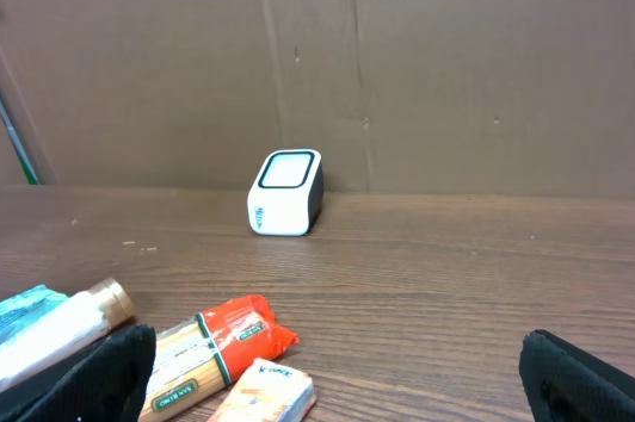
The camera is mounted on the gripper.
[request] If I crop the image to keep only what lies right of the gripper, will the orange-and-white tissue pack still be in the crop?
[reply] No
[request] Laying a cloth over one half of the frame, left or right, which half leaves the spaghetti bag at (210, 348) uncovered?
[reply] Right
